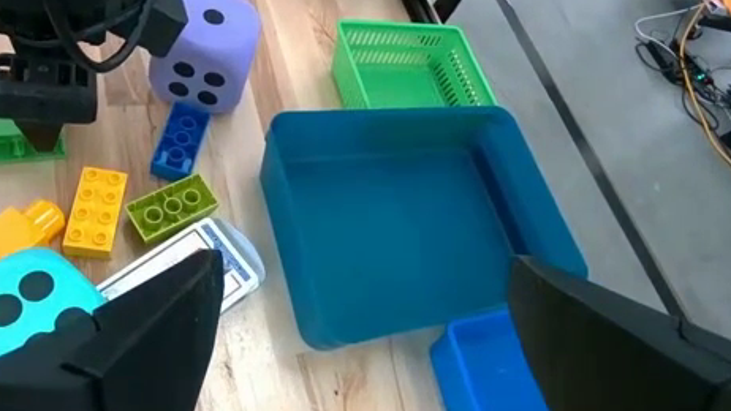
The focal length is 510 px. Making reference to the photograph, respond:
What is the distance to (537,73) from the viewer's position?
2.251 meters

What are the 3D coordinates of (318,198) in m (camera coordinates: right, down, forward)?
(-0.043, -0.007, 0.463)

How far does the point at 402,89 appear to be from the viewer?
0.565 metres

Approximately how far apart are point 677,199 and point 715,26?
3.979ft

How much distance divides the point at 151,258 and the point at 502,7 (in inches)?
93.02

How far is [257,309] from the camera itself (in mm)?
395

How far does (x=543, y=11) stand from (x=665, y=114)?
74.4cm

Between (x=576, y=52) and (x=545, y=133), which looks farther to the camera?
(x=576, y=52)

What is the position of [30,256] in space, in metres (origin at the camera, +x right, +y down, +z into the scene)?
(-0.186, 0.029, 0.271)

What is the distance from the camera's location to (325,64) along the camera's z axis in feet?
1.769

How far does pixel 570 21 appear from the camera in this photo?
8.370ft

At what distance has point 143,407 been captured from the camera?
0.228 feet

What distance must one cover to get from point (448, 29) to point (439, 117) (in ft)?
0.411

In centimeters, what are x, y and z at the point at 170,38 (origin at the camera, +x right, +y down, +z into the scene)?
(-13.3, -11.3, 33.4)

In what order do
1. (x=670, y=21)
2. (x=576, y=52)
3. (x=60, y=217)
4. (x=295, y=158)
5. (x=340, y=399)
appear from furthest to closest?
(x=670, y=21) > (x=576, y=52) > (x=295, y=158) > (x=340, y=399) > (x=60, y=217)

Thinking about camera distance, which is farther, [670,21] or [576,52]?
[670,21]

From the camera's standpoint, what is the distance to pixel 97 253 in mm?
348

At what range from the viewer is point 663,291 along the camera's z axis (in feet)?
6.390

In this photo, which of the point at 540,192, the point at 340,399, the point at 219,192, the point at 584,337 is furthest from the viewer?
the point at 540,192

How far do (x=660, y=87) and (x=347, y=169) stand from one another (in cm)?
262.4

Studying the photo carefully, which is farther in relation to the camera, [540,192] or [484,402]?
[540,192]

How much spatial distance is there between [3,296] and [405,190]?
34.6 centimetres

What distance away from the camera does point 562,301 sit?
0.090m
